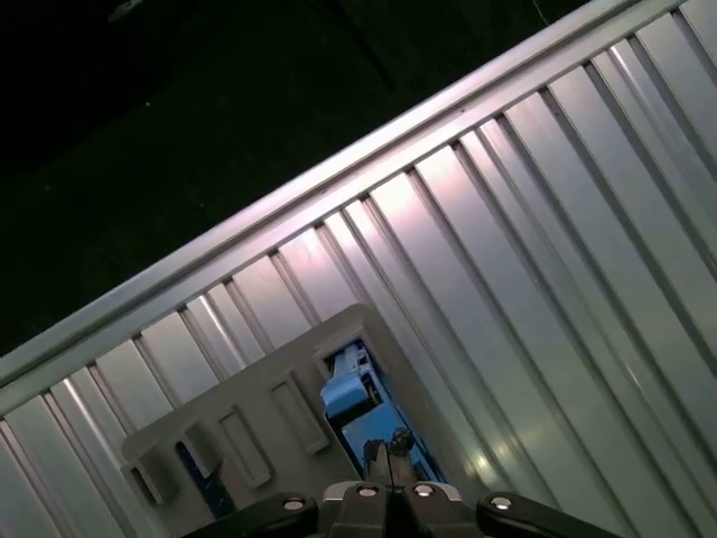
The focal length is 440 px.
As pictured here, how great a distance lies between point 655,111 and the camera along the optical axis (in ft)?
1.09

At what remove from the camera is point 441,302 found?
0.33 meters

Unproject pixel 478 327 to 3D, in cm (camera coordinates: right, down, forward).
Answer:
(8.9, 4.0, 32.9)

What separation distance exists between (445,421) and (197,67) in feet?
3.76

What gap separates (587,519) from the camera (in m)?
0.33

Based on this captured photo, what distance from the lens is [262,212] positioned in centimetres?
32.9

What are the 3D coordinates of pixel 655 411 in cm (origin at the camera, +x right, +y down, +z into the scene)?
(22.3, 10.4, 32.9)

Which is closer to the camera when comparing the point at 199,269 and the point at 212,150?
the point at 199,269

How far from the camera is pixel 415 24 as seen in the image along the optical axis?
115.7 cm

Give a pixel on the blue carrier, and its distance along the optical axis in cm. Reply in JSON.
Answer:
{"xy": [356, 409], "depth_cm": 17.2}

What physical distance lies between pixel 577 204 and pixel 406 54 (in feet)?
3.19

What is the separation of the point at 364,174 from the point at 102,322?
8.83 inches

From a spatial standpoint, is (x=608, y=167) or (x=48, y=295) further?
(x=48, y=295)

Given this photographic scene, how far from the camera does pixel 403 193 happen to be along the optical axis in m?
0.33

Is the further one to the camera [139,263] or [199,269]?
[139,263]

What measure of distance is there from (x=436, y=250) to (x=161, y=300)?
0.679 feet

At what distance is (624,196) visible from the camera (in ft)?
1.09

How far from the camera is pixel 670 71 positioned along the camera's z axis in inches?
13.12
